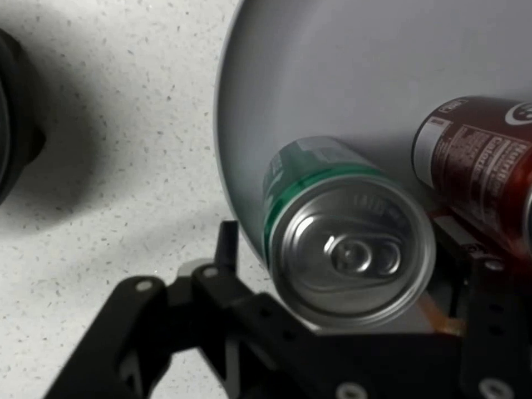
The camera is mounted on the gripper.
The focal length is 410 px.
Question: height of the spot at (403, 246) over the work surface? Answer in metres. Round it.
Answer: 0.10 m

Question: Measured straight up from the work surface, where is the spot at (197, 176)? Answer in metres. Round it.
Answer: 0.00 m

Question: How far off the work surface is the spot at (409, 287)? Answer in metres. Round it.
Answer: 0.10 m

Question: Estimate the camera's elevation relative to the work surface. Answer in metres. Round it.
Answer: 0.23 m

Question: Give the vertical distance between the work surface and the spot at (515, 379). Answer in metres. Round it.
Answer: 0.17 m

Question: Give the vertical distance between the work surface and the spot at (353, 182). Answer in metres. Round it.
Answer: 0.10 m

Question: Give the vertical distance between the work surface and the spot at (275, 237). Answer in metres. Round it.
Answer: 0.10 m

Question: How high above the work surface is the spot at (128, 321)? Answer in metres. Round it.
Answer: 0.15 m

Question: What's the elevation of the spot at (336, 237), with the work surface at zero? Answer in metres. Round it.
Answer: 0.10 m

